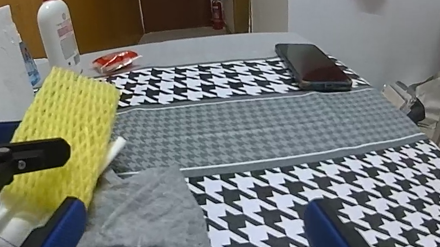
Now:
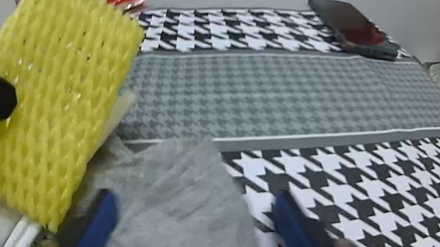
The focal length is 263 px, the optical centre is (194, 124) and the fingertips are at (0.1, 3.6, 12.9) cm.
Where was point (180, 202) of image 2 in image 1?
[151, 208]
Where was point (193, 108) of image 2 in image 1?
[169, 147]
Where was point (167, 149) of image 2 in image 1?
[146, 176]
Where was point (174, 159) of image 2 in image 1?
[150, 180]
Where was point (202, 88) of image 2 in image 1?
[177, 132]
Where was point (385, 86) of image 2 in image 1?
[335, 114]
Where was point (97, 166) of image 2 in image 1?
[97, 189]
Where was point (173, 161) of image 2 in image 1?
[149, 181]
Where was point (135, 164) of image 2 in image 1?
[123, 187]
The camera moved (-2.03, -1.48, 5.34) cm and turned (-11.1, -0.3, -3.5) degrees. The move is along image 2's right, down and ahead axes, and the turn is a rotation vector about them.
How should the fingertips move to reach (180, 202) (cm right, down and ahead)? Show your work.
In image 1: (151, 208)
Lens distortion: small
Corrected for the turn = (151, 208) rotated by (11.1, 0.3, 3.5) degrees = (151, 152)
Shift in y = 152 − 202 = -50 px
Pixels from centre = 152 − 124 = 28 px
Depth = (focal length × move down − pixels from centre × move ahead) ÷ shift = (263 × (-1.48) − 28 × 5.34) ÷ (-50) = (-389.24 − 149.52) ÷ (-50) = -538.76 ÷ (-50) = 10.8 cm
Right of the camera = (x − centre x) × depth ÷ focal length = (180 − 194) × 10.8 ÷ 263 = -0.6 cm
Down from the camera = (y − centre y) × depth ÷ focal length = (202 − 124) × 10.8 ÷ 263 = 3.2 cm
Offset = (right, down, depth) − fingertips = (-0.6, 3.2, 10.8) − (0.1, 3.6, 12.9) = (-0.7, -0.4, -2.1) cm
Between the fingers? yes
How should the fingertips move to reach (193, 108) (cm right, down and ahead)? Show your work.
In image 1: (169, 147)
Lens distortion: small
Corrected for the turn = (169, 147) rotated by (11.1, 0.3, 3.5) degrees = (171, 94)
Shift in x = 171 − 193 = -22 px
Pixels from centre = 171 − 194 = -23 px
Depth = (focal length × move right − pixels from centre × move ahead) ÷ shift = (263 × (-2.03) − (-23) × 5.34) ÷ (-22) = (-533.89 − (-122.82)) ÷ (-22) = -411.07 ÷ (-22) = 18.7 cm
Right of the camera = (x − centre x) × depth ÷ focal length = (193 − 194) × 18.7 ÷ 263 = -0.1 cm
Down from the camera = (y − centre y) × depth ÷ focal length = (108 − 124) × 18.7 ÷ 263 = -1.1 cm
Offset = (right, down, depth) − fingertips = (-0.1, -1.1, 18.7) − (0.1, 3.6, 12.9) = (-0.2, -4.7, 5.8) cm
Between the fingers? no
